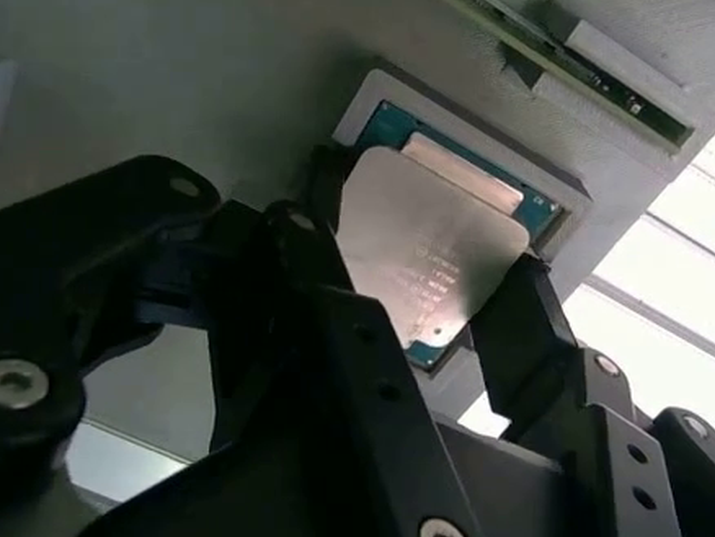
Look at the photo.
whats closer to the camera the point at <608, 54> or the point at <183, 464>
Reply in plain English. Answer: The point at <608, 54> is the nearer one.
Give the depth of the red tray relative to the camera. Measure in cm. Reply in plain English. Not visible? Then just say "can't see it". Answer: can't see it
Give a pixel on the cpu, and its distance along the optical axis in cm. Not visible? Then just say "can't see it". Answer: <428, 260>, 14.5 centimetres
Compared to the point at <444, 113>, how much farther from the lens is the point at <635, 323>? Measure in cm. Reply in plain English. Answer: It's 4.4 centimetres deeper.
